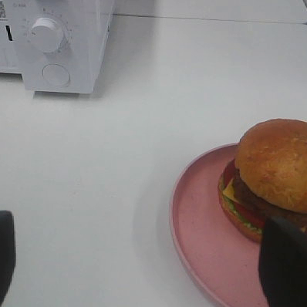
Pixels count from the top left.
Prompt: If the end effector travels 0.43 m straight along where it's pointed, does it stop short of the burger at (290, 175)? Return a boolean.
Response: False

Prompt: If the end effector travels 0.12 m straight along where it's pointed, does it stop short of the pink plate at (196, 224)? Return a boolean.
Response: True

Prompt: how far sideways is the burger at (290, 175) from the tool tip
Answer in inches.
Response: Right: 5.1 in

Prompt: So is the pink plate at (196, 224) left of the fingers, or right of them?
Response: Right

